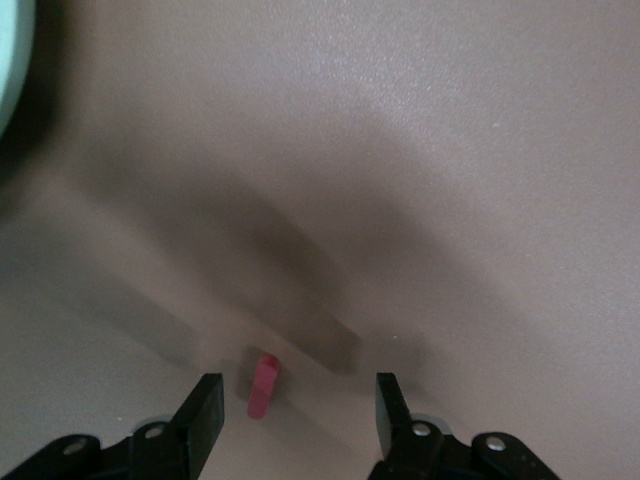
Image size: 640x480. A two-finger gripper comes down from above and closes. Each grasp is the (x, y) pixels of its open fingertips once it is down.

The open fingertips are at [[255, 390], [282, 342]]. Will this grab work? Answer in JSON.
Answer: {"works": false, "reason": "finger_hits_object"}

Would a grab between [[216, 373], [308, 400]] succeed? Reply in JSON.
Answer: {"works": true}

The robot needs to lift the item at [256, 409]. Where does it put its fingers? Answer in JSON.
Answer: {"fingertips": [[229, 376], [297, 393]]}

